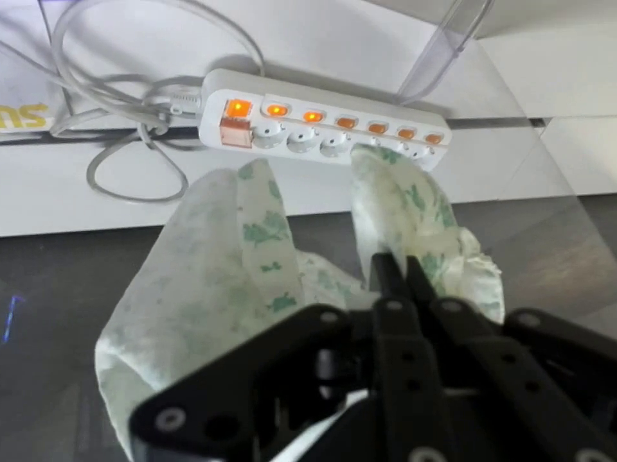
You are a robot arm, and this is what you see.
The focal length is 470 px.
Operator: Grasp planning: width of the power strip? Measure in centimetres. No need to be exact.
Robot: 8 cm
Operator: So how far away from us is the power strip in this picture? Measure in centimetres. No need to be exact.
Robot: 50 cm
